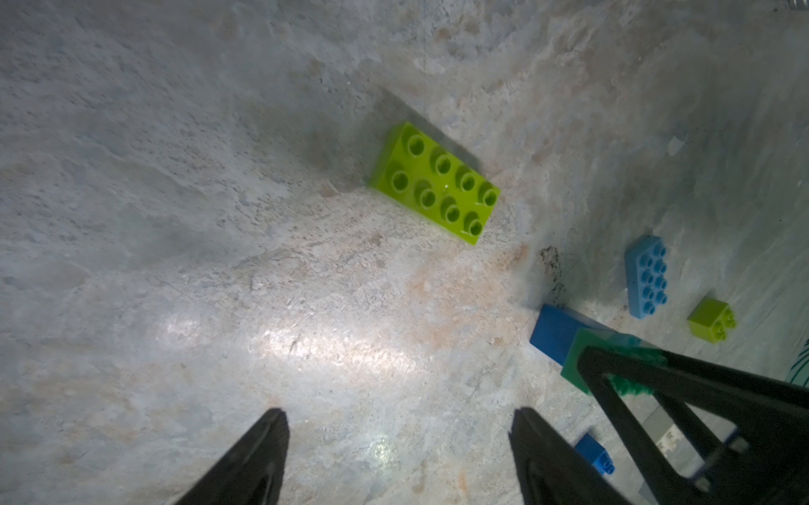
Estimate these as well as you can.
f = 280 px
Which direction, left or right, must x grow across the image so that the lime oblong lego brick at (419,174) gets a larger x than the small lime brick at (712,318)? left
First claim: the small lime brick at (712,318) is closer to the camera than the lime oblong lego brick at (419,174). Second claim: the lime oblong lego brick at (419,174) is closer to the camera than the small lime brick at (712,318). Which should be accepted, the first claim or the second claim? the second claim
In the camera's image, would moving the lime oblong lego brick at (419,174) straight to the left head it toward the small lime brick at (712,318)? no
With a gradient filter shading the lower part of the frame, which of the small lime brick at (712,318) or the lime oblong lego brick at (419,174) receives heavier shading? the small lime brick
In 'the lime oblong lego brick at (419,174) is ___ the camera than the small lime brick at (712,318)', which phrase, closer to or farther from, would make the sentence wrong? farther from
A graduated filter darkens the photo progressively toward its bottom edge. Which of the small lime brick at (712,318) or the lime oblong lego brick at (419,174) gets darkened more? the small lime brick
